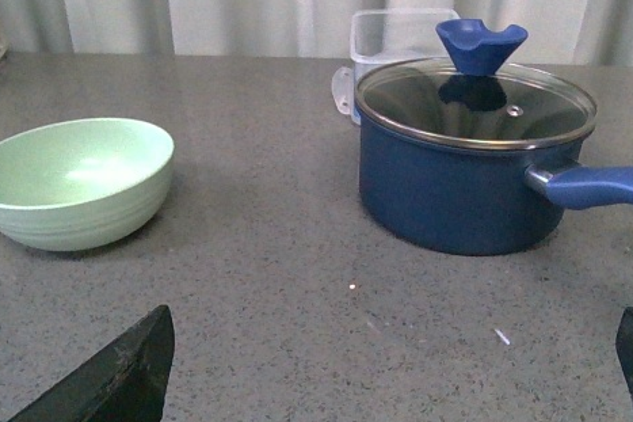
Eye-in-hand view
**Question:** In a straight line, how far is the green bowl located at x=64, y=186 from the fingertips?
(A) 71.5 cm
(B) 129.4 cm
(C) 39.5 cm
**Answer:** C

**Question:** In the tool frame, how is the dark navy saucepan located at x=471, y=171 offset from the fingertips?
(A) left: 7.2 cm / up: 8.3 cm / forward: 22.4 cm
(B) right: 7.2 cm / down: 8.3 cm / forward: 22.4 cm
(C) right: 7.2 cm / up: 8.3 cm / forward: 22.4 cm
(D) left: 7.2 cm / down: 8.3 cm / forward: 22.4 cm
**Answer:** B

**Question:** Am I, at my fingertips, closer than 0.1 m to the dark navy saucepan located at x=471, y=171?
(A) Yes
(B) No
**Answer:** B

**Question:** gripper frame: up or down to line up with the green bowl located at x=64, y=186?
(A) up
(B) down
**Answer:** B

